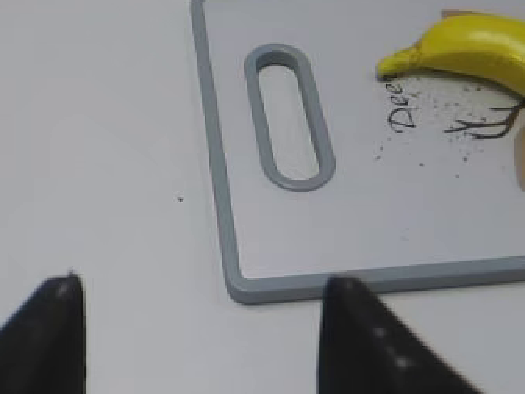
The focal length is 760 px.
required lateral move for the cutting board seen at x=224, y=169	right
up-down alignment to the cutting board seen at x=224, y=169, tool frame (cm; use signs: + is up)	-9.5
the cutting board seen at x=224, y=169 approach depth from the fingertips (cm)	28.5
